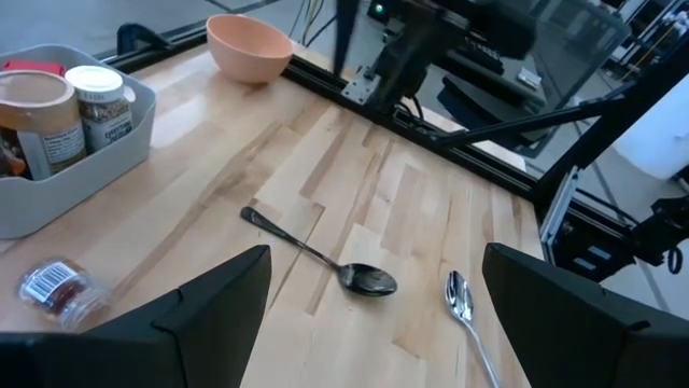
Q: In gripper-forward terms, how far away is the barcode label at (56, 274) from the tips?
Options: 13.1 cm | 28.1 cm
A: 13.1 cm
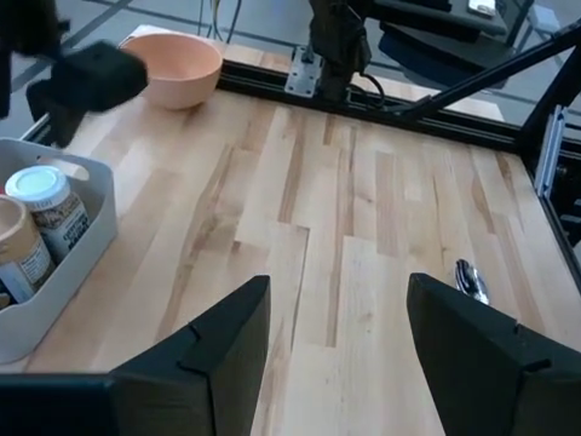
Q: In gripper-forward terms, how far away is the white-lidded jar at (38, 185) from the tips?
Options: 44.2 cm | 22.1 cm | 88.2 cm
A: 22.1 cm
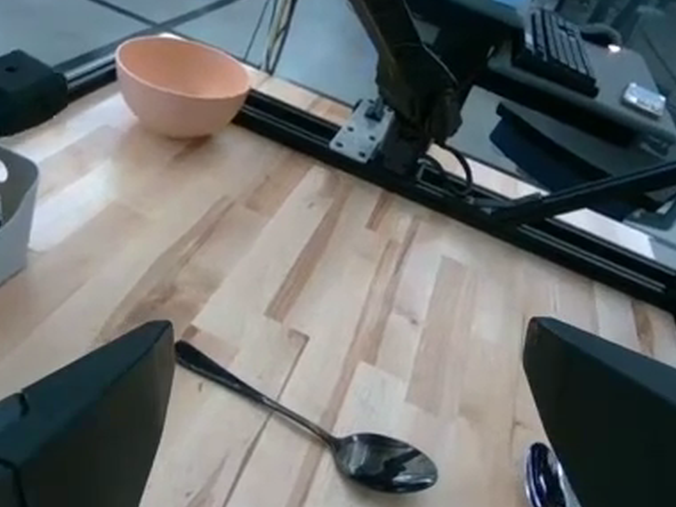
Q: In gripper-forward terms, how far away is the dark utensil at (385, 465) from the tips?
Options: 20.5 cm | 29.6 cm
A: 20.5 cm
